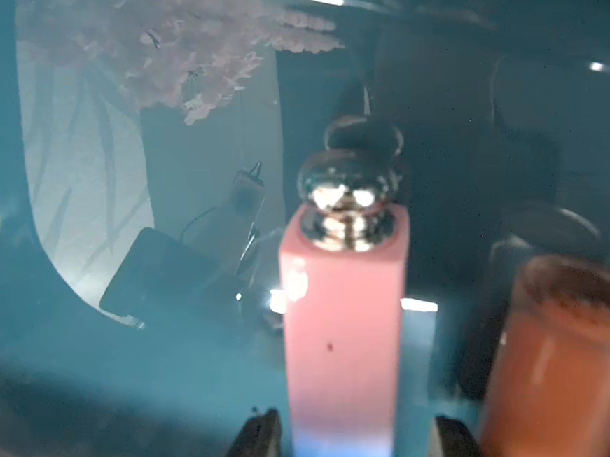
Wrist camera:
Relative to the camera, is the surface at (x=222, y=262) nearer than the surface at (x=474, y=113)?
nope
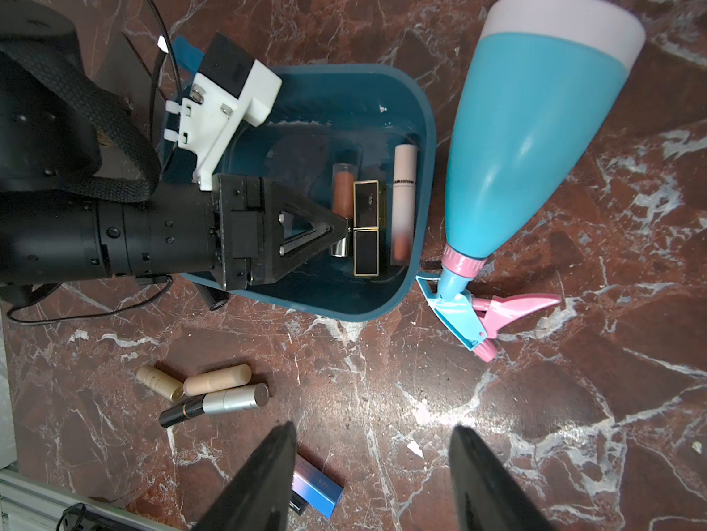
Relative to the camera, is the red marble counter at (x=647, y=369) nearer than the surface at (x=124, y=293)?
yep
